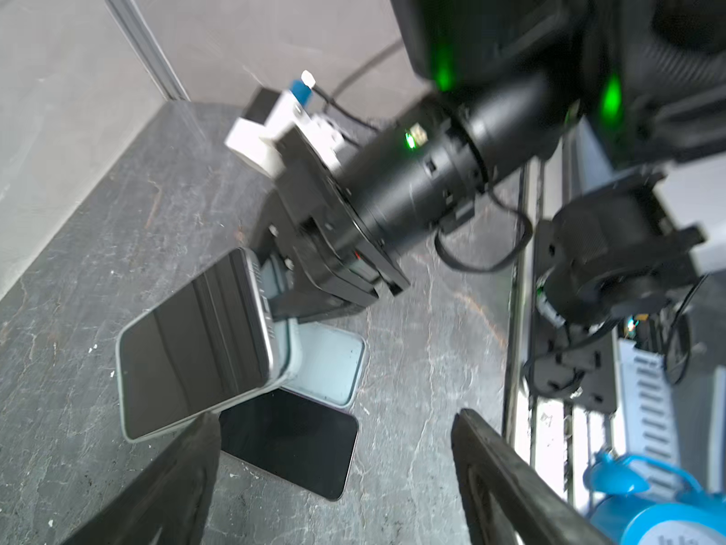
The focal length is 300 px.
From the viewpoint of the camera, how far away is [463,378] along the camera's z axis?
33.3 centimetres

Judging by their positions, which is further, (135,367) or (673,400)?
(673,400)

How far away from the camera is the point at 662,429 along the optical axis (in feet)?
0.99

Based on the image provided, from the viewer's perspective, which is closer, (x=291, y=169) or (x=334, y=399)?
(x=291, y=169)

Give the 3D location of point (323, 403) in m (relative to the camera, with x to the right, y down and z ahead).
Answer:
(-0.043, 0.128, 0.326)

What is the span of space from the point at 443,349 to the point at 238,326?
250 mm

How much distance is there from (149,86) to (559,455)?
34.83 inches

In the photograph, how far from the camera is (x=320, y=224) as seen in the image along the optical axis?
11.5 centimetres

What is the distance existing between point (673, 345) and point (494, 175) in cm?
32.2

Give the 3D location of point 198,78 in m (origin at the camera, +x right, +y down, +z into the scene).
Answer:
(-0.360, -0.396, 0.618)

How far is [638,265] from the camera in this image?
0.22 meters

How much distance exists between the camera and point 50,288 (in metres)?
0.42

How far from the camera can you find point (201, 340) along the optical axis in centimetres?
16.2

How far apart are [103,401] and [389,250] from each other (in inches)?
16.18

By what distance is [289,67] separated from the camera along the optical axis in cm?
55.3

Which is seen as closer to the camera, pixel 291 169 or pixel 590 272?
pixel 291 169

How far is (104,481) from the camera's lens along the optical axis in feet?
1.02
